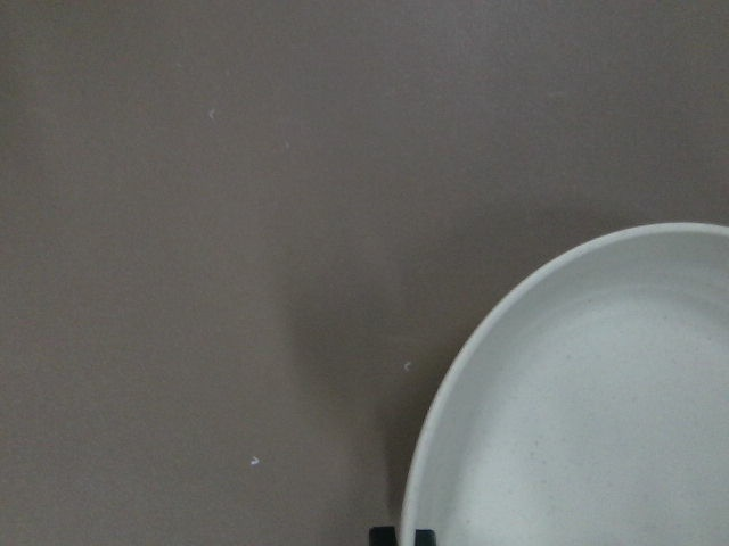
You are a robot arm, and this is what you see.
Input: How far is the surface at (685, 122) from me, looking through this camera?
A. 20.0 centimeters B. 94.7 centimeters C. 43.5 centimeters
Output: A. 20.0 centimeters
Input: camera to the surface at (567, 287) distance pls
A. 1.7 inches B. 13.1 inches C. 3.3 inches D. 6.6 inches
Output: D. 6.6 inches
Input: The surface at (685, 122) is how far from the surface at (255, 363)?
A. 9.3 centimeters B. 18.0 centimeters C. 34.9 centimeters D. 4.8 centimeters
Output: B. 18.0 centimeters
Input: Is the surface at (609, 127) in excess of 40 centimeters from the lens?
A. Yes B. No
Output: B. No
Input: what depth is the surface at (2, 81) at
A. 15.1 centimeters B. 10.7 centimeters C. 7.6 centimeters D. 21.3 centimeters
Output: A. 15.1 centimeters
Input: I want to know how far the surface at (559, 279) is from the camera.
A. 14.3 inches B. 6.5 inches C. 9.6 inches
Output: B. 6.5 inches
